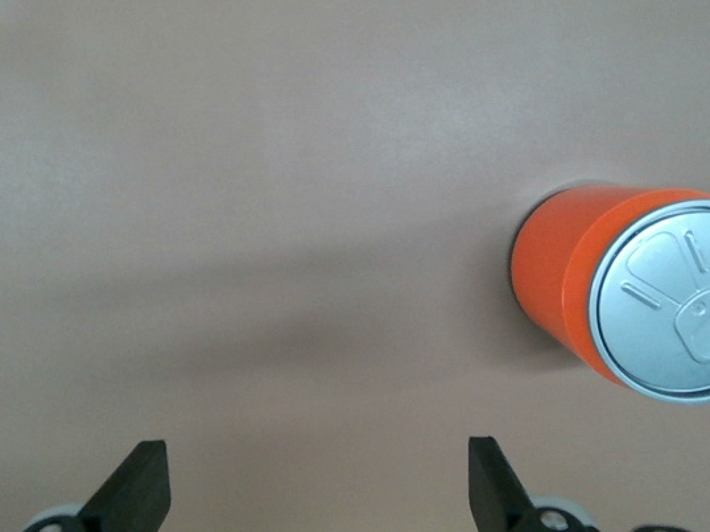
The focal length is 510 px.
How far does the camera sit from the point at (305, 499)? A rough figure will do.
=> 65 cm
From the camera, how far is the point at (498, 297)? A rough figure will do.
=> 61 cm
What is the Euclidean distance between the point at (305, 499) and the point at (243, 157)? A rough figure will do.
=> 43 cm
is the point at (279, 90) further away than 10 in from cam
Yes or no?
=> Yes
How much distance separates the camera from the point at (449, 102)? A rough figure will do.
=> 57 cm
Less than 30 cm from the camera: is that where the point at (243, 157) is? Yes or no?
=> No
